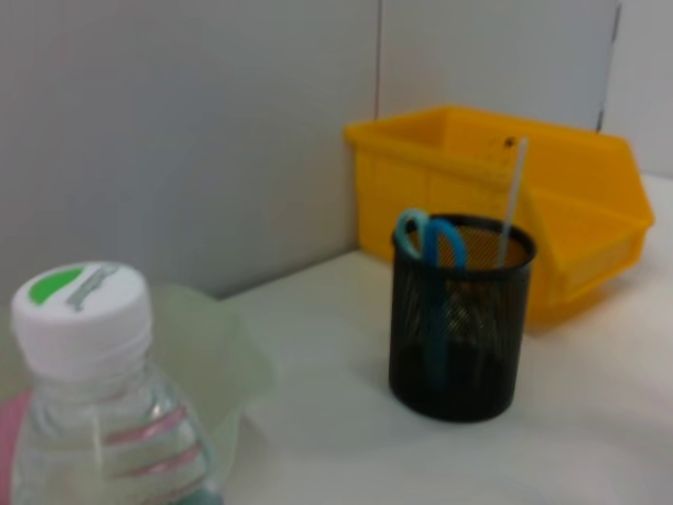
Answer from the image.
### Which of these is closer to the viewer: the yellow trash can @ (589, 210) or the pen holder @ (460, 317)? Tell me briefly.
the pen holder

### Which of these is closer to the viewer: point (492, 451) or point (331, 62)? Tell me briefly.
point (492, 451)

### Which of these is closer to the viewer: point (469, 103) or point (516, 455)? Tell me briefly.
point (516, 455)

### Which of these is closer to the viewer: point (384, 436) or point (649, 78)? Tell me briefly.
point (384, 436)

